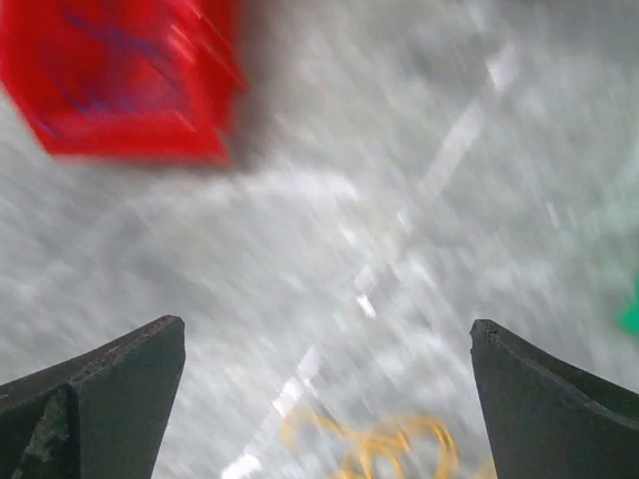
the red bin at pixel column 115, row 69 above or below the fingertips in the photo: above
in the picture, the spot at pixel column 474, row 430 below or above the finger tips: below
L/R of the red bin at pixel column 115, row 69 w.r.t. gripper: left
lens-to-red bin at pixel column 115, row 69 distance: 30 cm
